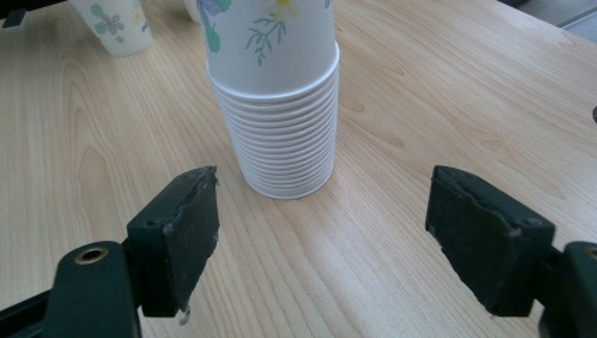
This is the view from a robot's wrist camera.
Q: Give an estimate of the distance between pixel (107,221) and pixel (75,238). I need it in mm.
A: 23 mm.
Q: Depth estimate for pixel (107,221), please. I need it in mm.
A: 219 mm.
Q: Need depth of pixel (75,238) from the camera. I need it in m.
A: 0.213 m.
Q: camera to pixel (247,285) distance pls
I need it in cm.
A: 18.7 cm.
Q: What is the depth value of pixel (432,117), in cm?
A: 25.9 cm.
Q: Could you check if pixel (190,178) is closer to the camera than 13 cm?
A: Yes.
